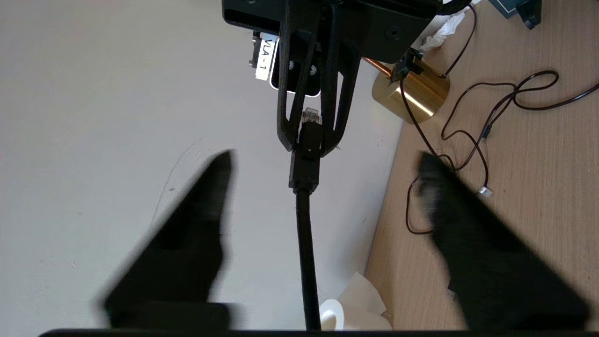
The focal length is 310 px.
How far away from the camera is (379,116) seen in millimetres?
696

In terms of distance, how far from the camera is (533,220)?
0.387 meters

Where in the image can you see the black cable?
[304,234]

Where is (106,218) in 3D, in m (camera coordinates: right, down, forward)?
(-0.279, 0.067, 0.430)

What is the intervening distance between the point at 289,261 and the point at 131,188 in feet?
0.927

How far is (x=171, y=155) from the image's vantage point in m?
0.486

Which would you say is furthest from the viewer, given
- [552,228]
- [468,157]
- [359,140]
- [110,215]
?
[359,140]

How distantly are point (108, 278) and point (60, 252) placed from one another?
69 millimetres

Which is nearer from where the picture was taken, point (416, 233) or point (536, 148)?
point (536, 148)

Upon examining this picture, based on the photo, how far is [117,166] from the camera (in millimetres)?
450

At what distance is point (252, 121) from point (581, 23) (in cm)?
52.0

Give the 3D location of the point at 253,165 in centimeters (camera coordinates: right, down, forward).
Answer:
(-8.4, -1.2, 54.2)

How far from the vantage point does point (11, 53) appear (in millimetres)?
426

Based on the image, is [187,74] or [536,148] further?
[187,74]

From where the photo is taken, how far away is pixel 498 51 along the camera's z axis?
54.0 cm

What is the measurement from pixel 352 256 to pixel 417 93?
1.139 feet

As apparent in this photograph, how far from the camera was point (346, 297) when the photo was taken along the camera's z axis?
527 mm

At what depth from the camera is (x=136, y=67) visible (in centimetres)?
49.0
